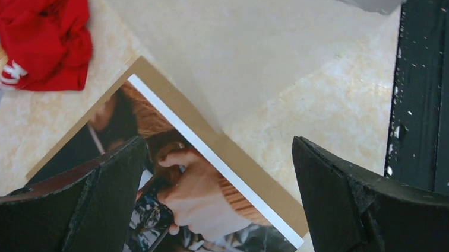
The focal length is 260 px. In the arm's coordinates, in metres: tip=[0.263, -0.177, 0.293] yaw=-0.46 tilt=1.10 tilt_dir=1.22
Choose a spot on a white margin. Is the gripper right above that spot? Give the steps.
White margin: pixel (196, 141)
Spot straight below the gripper: (252, 160)
Offset right in the image ≈ -0.092 m
Offset up in the image ≈ 0.032 m
Image right, in the arm's axes = (cos(yaw), sin(yaw)) = (cos(-0.46), sin(-0.46)) = (0.896, -0.444)
Image up, in the arm's axes = (-sin(yaw), cos(yaw)) = (0.444, 0.896)
Move = offset right · image right + offset up · image up = -0.092 · (0.896, -0.444) + 0.032 · (0.444, 0.896) = (-0.068, 0.070) m
New position = tip + move = (0.263, -0.177) + (-0.068, 0.070) = (0.195, -0.107) m
Length of the move = √((-0.068)² + 0.070²) = 0.098 m
Lined up (within 0.02 m)? 0.098 ≥ 0.02, so no
